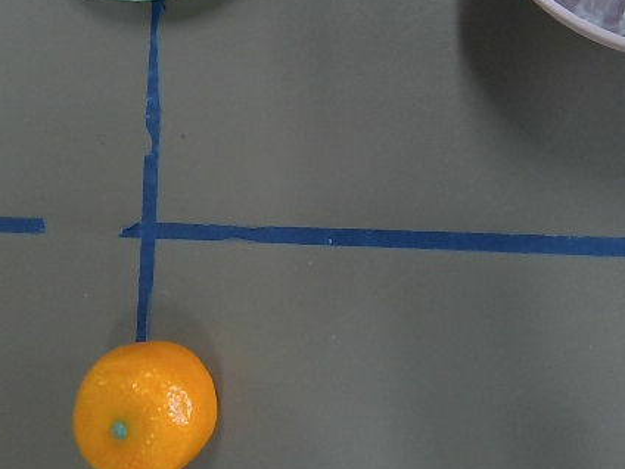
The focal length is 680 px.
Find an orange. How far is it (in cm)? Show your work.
Position in the image: (145, 403)
Opposite edges: (96, 362), (192, 458)
Size in pixels = √((192 − 96)² + (458 − 362)²) = 136 px
Real size ≈ 7.2 cm
Distance from the camera = focal length × real size / size in pixels = 680 × 7.2 / 136 = 36.0 cm
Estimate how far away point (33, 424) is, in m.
0.425
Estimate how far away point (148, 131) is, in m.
0.419
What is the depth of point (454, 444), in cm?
36.3
